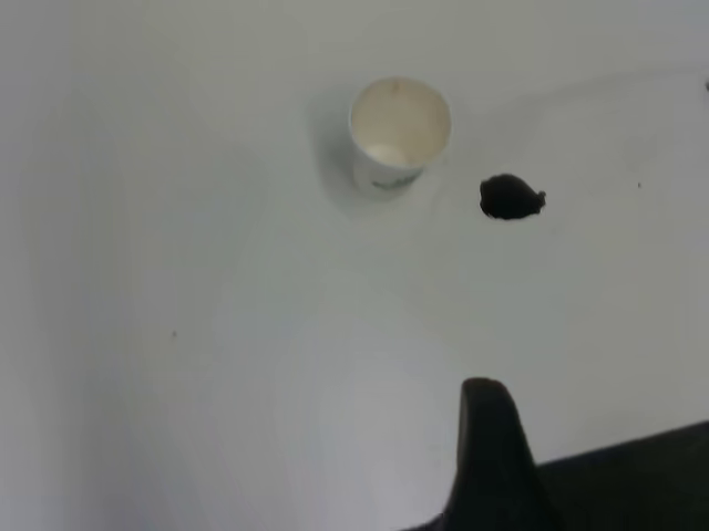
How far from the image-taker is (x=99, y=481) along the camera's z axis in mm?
580

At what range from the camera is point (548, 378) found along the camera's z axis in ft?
2.11

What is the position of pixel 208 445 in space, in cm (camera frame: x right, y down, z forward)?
(-13.4, 15.1, 59.6)

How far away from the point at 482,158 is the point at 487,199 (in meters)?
0.04

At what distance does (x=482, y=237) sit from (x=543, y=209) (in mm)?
71

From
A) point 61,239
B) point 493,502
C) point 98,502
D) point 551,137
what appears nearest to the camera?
point 493,502

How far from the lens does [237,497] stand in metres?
0.59

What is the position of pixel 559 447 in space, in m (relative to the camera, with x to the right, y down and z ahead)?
(0.182, 0.160, 0.628)

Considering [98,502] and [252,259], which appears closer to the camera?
[98,502]

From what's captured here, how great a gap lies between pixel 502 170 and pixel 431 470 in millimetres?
305

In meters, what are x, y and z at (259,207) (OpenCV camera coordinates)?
(-0.099, -0.064, 0.658)

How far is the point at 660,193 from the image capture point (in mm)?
705

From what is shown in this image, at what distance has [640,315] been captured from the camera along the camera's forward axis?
66.9 centimetres

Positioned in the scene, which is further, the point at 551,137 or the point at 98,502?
the point at 551,137

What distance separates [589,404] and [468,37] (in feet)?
1.31

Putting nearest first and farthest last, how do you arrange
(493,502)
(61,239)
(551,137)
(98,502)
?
(493,502) → (98,502) → (61,239) → (551,137)

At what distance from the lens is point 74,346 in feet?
1.99

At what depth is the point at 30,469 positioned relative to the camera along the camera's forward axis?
57.7 centimetres

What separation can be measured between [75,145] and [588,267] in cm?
51.2

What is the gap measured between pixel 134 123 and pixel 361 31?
252mm

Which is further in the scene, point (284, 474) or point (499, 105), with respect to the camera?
point (499, 105)

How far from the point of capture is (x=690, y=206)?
27.75 inches

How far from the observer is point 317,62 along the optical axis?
70.4 centimetres
